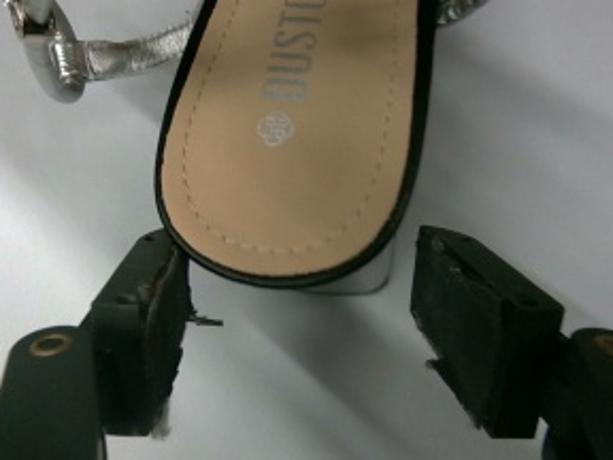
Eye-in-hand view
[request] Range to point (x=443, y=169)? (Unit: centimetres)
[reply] I'd estimate 14 cm.
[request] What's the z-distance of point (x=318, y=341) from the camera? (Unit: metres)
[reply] Roughly 0.14 m from the viewpoint.
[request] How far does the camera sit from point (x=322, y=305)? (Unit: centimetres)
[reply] I'd say 14 cm.
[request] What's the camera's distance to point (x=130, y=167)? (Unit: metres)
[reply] Roughly 0.15 m.
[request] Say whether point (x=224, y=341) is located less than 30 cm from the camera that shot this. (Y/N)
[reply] Y
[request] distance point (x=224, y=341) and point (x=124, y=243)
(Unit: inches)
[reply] Looks like 2 in.
